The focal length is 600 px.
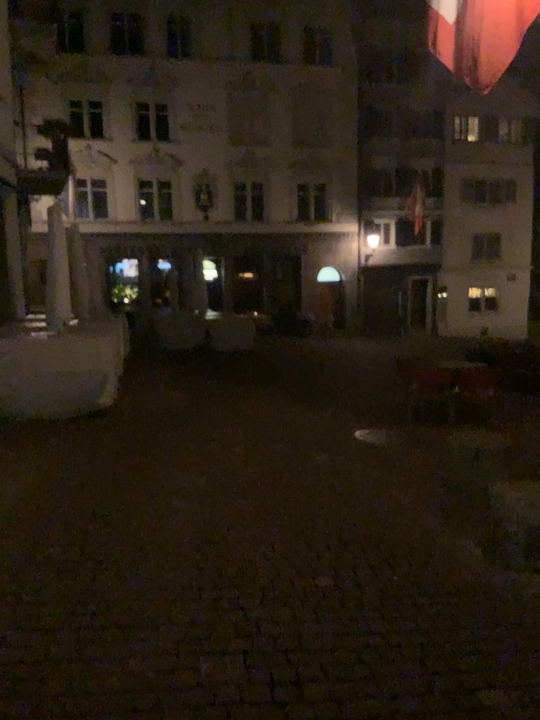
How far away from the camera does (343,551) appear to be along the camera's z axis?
3.52 m

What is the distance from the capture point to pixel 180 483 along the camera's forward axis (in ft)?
15.1

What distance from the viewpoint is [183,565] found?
10.7ft

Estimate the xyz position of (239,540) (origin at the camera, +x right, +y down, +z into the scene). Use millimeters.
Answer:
(-179, 1126, 3619)

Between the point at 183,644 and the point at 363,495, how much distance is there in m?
2.27

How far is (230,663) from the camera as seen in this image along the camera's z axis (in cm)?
241

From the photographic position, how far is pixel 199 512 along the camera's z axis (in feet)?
13.3

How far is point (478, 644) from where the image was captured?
2604 mm

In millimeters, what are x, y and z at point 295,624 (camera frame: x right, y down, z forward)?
(119, 1220, 2707)

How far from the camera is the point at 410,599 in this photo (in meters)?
2.98

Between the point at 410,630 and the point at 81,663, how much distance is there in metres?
1.41

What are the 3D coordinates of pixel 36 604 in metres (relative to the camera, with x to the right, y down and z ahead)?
(-1.08, 1.18, 2.81)

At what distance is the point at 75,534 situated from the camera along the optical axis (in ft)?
11.8

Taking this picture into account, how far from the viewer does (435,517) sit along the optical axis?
4.10 m
